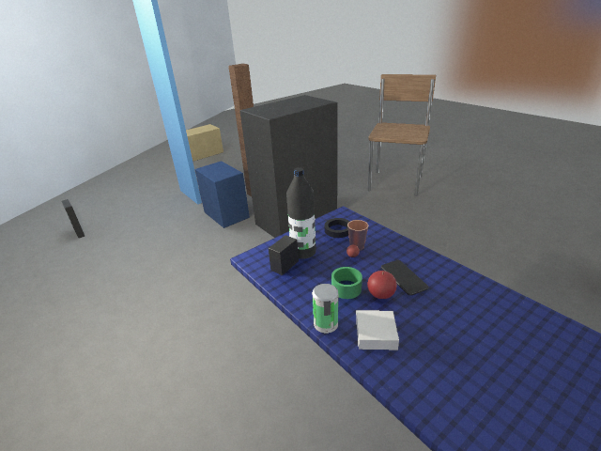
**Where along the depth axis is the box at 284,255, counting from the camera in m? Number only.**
1.16

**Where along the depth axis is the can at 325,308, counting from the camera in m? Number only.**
0.92

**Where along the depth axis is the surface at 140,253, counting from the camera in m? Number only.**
2.46

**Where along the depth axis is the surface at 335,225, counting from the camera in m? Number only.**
1.42

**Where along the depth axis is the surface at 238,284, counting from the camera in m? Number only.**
2.14

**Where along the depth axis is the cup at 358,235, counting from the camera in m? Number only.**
1.23

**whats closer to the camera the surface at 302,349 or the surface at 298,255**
surface at 298,255

